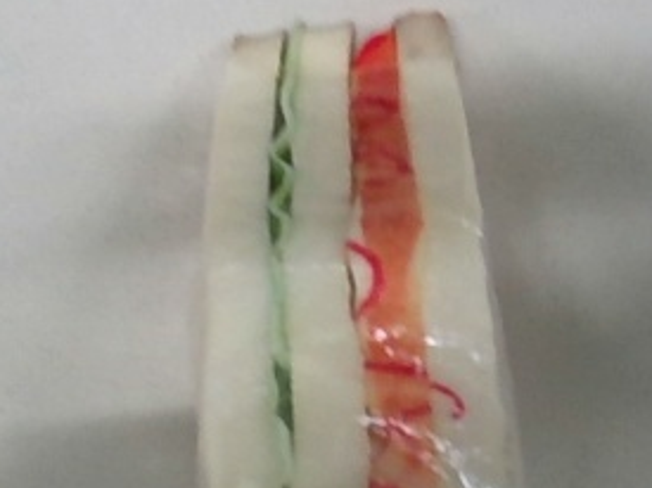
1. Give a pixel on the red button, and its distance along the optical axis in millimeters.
I'd need a view that shows the red button, and this one doesn't.
2. Where in the image can you see the sandwich?
(344, 437)
